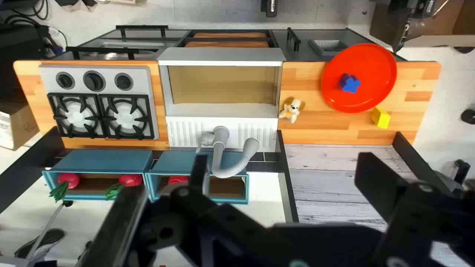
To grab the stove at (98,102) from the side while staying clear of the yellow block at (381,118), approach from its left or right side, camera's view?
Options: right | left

left

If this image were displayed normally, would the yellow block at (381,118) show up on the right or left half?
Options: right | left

right

